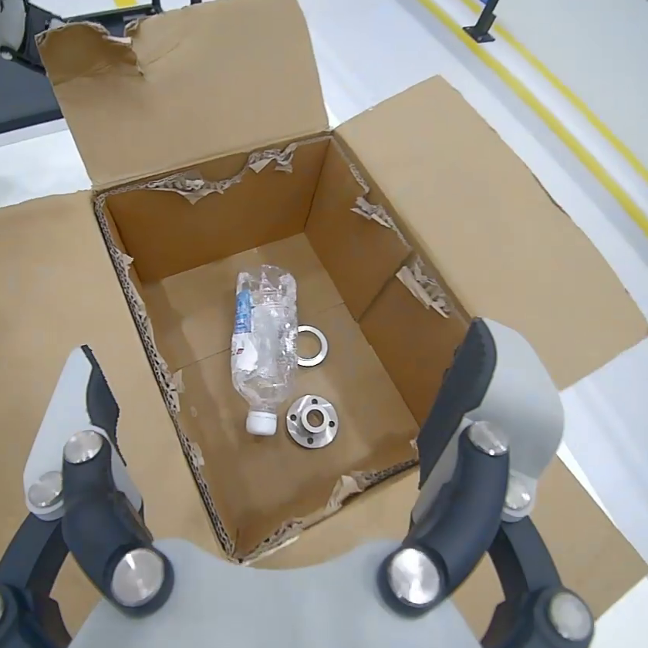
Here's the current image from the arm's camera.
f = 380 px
Q: what is distance of the bottle at (x=264, y=339) to the camera
Use inches. Roughly is fine. Tell me briefly.
A: Somewhere near 15in.
Q: What is the true length of the bottle at (x=264, y=339), not its size in pixels (inches)? Roughly is fine. Tell me briefly.
A: Around 7in, longest side.
Q: Can the hand, opened 1.2in, get around the bottle at (x=264, y=339)?
A: No.
